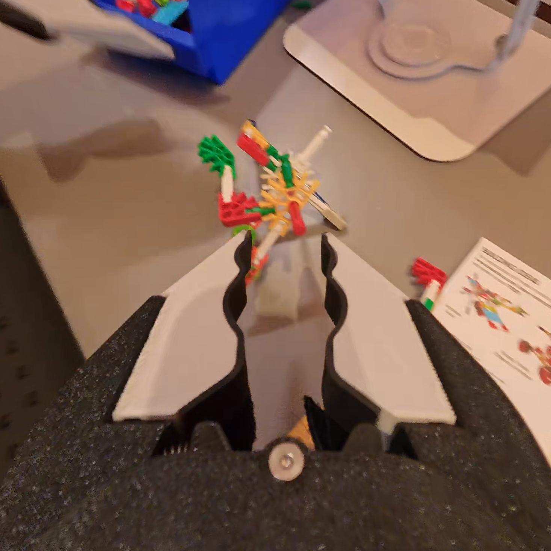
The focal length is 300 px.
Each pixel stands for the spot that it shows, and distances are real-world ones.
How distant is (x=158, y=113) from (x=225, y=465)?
339mm

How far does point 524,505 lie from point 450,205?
22.4cm

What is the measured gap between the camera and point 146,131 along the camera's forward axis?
30.2 cm

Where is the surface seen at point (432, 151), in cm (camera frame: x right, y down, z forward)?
(13.1, -10.4, 24.1)

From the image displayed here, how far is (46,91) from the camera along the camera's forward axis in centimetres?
34.2

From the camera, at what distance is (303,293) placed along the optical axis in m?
0.228

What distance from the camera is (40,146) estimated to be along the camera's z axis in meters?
0.317

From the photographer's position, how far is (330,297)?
0.351 feet

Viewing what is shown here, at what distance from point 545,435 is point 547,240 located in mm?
131

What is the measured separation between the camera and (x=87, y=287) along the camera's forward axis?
0.852 ft

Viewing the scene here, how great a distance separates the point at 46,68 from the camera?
0.354 m

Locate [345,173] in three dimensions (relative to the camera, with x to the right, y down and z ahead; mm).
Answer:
(61, -88, 252)

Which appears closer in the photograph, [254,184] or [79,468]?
[79,468]

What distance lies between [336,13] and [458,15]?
0.118 metres

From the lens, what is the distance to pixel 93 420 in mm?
64

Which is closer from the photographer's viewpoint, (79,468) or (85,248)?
(79,468)

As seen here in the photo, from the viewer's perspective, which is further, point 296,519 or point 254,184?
point 254,184

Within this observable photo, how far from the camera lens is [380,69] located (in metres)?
0.273

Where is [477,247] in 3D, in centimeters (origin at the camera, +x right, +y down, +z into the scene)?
(14.7, -2.1, 21.1)

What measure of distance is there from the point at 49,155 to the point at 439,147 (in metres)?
0.369
